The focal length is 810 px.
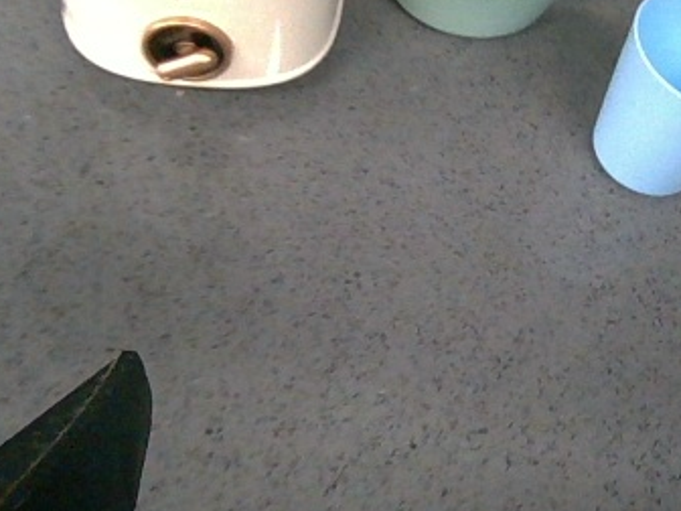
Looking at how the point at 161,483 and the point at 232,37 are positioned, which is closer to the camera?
the point at 161,483

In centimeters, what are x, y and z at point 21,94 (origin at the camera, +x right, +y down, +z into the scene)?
(-15.3, -7.8, 39.5)

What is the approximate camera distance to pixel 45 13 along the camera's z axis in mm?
421

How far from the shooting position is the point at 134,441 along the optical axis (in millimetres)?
99

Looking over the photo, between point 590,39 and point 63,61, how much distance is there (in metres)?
0.286

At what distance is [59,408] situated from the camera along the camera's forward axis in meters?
0.090

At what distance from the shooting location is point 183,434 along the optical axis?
323mm

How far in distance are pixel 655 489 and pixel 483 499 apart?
74 mm

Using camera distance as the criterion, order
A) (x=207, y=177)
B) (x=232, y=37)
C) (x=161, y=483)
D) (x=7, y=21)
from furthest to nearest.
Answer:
(x=7, y=21) → (x=207, y=177) → (x=232, y=37) → (x=161, y=483)

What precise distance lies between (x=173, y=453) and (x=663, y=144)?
9.74 inches

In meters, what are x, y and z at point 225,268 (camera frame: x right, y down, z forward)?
(-0.050, 0.005, 0.360)

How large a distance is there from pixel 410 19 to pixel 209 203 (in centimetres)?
16.2

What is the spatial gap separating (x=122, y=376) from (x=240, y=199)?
0.937ft

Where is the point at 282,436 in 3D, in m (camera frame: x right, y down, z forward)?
(-0.022, 0.071, 0.326)

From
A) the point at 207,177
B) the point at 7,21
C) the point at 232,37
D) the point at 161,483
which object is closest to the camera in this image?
the point at 161,483

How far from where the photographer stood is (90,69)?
0.405 metres

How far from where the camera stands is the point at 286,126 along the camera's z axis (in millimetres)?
400

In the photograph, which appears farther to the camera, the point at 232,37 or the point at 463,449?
the point at 232,37

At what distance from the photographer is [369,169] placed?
392 millimetres

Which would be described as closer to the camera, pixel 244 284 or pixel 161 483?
pixel 161 483

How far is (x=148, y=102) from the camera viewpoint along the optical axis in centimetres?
39.9

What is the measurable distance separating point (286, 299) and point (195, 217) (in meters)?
0.058

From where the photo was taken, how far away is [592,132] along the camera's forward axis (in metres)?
0.418
